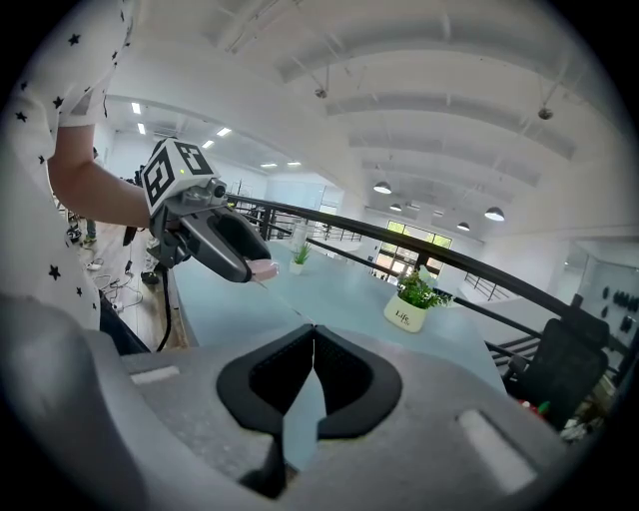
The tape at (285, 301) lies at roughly 0.397 metres from the camera.
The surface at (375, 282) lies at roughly 0.704 metres from the camera.
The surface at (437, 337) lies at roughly 0.355 metres from the camera.
